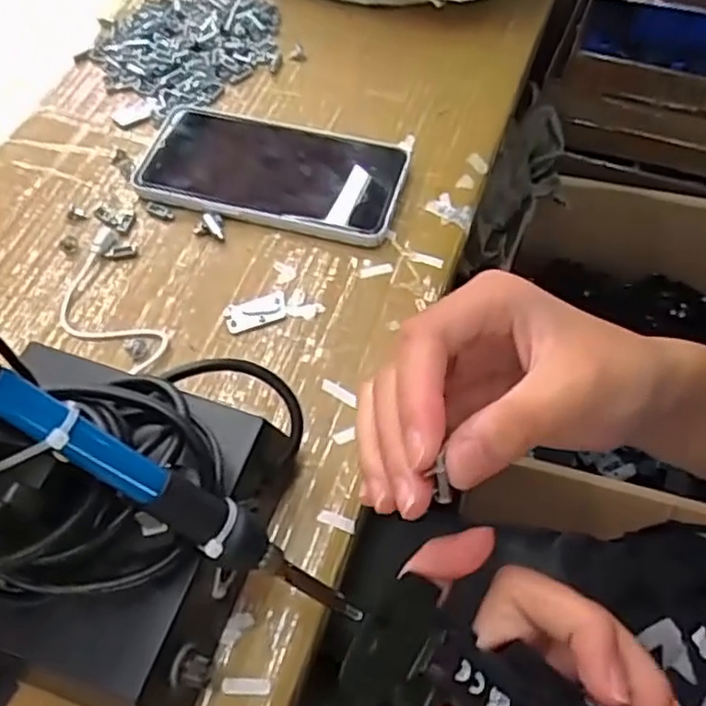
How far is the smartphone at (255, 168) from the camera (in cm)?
43.7
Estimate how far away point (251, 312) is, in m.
0.386
